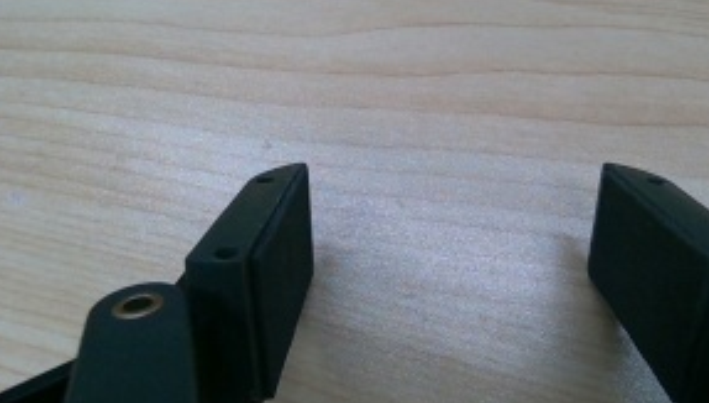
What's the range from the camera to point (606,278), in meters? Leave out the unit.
0.094
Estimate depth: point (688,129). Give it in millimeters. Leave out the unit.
122
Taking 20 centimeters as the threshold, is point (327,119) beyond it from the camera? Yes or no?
No
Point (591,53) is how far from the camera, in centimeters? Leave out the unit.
13.4
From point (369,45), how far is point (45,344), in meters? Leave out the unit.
0.099
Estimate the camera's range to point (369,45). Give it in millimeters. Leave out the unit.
140
